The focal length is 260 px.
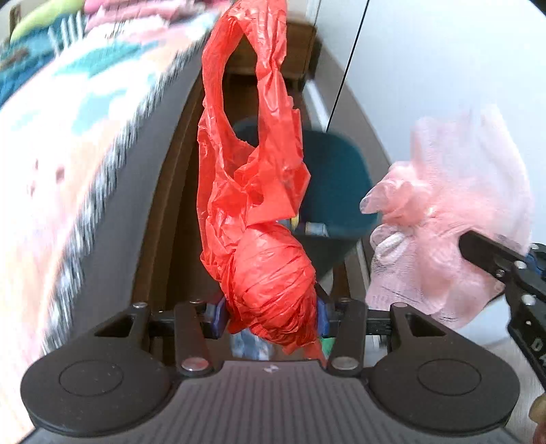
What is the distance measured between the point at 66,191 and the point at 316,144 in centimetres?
40.5

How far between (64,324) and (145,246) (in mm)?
262

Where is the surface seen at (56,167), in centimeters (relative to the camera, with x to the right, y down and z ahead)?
(-29.2, -8.1, 25.0)

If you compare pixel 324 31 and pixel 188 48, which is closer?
pixel 188 48

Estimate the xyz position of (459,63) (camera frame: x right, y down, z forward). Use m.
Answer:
(0.337, -0.290, 0.288)

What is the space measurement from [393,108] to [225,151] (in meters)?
0.586

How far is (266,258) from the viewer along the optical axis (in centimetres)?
10.8

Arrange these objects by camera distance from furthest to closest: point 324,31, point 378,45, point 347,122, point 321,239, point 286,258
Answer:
point 324,31
point 347,122
point 378,45
point 321,239
point 286,258

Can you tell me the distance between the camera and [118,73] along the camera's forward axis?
1.353 feet

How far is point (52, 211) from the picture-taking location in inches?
8.51

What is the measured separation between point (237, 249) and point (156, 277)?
15.14 inches

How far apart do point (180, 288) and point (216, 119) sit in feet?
2.120

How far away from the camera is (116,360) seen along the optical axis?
0.054 meters

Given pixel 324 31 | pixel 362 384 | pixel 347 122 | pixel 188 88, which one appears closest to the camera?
pixel 362 384

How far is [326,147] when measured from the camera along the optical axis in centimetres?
44.3

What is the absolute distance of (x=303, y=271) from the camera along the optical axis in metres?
0.107

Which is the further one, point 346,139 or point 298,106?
point 298,106

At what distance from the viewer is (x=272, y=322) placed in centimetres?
10.4

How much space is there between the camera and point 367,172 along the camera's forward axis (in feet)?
1.239

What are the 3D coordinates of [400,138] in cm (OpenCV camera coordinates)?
(30.5, -20.7, 51.9)

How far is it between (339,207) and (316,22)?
133.7 centimetres

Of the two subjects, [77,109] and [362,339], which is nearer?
[362,339]

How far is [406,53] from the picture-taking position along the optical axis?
0.435m
